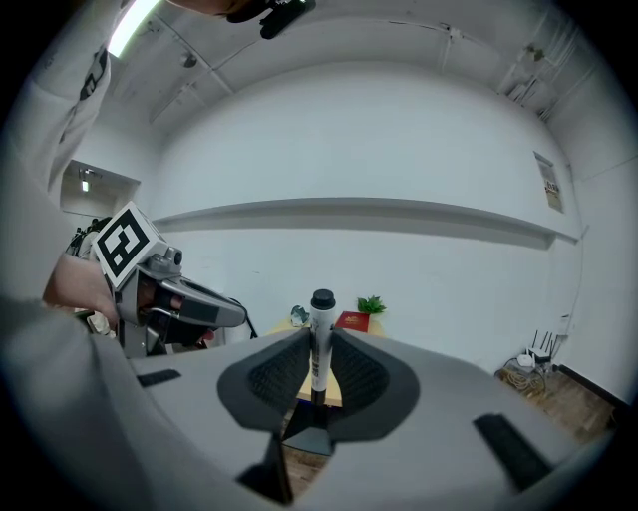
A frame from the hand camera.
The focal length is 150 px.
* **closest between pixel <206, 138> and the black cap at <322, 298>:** black cap at <322, 298>
